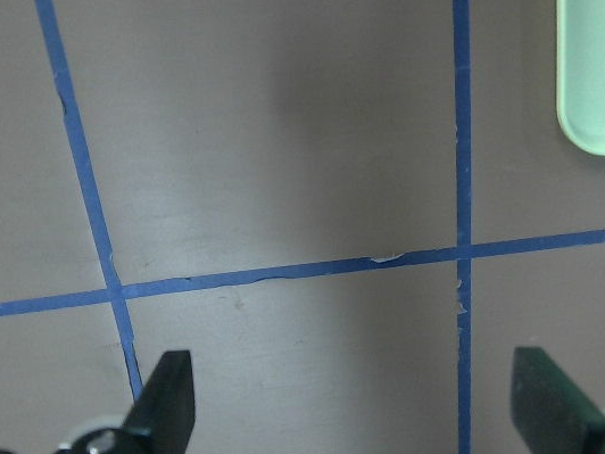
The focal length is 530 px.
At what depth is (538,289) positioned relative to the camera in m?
0.372

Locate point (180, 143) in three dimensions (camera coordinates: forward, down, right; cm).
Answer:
(33.6, -5.2, -7.7)

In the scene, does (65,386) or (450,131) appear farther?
(65,386)

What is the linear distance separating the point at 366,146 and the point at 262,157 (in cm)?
6.7

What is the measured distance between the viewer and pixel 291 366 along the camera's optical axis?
15.04 inches

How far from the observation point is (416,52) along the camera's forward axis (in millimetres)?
324

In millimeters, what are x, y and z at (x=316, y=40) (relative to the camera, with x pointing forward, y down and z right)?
(320, -112, 9)

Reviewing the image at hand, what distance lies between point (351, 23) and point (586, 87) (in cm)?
15.3

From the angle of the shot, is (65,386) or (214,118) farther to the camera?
(65,386)

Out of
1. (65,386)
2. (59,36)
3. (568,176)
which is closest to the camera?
(59,36)

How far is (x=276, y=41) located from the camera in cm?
32.0

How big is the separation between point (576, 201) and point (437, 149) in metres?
0.104

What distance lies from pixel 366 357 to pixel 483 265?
105mm

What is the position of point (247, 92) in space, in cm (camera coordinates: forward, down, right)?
(32.8, -8.2, -3.4)

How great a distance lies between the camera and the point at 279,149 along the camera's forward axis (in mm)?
339

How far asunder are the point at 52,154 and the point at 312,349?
0.704 feet

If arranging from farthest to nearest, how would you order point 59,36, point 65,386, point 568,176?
point 65,386 > point 568,176 > point 59,36

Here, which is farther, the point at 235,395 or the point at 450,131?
the point at 235,395

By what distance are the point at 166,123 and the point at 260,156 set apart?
0.061m

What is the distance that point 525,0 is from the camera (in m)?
0.317

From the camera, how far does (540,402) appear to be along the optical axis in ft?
0.405

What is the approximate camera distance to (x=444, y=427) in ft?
1.319

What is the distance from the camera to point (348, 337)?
37.7 centimetres
